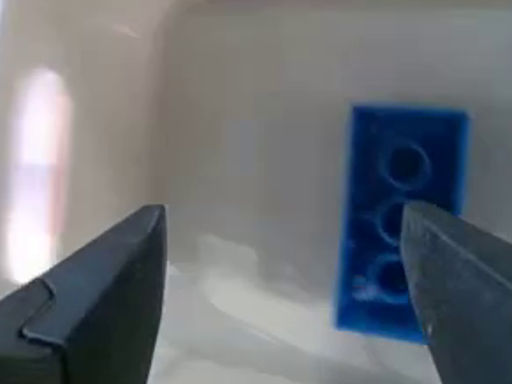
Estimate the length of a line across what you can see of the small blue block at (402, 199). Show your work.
Real size ≈ 6.5 cm
Edges: (392, 336), (410, 106)
Size in pixels = √((410 − 392)² + (336 − 106)²) = 231 px
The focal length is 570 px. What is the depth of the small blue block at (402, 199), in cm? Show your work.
Distance = focal length × real size / size in pixels = 570 × 6.5 / 231 = 16.0 cm
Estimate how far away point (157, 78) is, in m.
0.21
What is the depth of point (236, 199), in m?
0.20
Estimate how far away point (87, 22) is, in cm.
16.9
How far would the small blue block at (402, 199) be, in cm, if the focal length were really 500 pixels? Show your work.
Distance = focal length × real size / size in pixels = 500 × 6.5 / 231 = 14.1 cm
